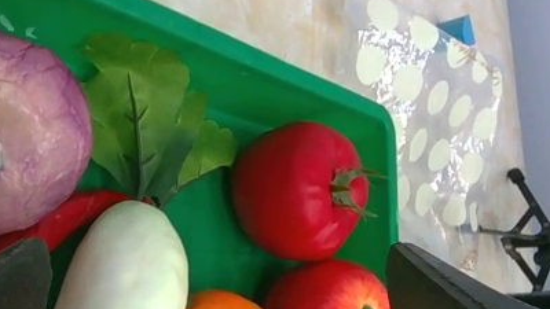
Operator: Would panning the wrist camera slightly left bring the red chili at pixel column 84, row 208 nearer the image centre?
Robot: yes
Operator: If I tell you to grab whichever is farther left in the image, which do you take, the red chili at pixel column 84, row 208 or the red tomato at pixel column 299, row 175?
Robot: the red chili
